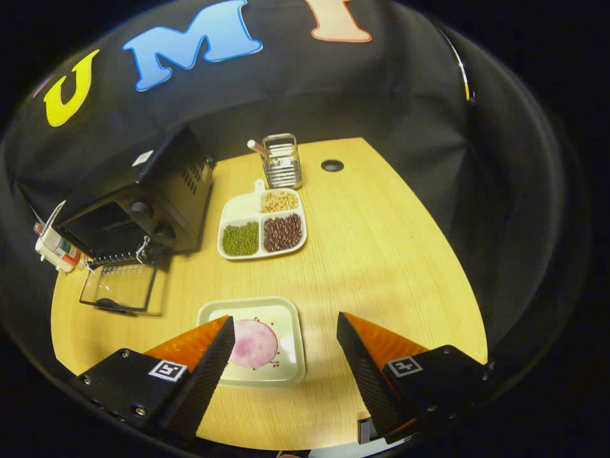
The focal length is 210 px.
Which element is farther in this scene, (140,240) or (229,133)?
(229,133)

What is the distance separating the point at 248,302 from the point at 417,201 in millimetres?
378

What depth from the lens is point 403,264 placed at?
288 mm

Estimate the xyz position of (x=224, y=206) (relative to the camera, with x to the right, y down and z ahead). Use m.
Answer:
(-0.161, -0.053, 0.386)

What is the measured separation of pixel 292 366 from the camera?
0.205 m

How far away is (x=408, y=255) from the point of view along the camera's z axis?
0.974 feet

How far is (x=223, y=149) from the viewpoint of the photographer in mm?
497

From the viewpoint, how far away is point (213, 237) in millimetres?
360

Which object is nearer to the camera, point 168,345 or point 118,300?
point 168,345

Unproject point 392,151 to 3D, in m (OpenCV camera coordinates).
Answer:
(0.279, -0.272, 0.554)

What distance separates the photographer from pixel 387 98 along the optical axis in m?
0.417

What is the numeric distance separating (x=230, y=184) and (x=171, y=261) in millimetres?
255

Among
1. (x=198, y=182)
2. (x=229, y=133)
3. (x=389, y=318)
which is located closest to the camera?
(x=389, y=318)

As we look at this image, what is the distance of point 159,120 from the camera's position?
0.361 m

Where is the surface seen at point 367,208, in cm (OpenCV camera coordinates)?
(11.9, -4.4, 37.1)

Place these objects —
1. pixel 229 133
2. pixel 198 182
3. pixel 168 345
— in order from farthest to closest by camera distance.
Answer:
1. pixel 229 133
2. pixel 198 182
3. pixel 168 345

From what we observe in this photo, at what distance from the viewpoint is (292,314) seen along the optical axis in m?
0.252

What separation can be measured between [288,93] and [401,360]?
55.6cm

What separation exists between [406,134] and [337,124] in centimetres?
22.3

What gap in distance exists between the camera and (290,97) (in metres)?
0.404

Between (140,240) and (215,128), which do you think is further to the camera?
(215,128)

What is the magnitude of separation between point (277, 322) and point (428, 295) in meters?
0.224

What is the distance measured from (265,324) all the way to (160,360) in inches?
8.17
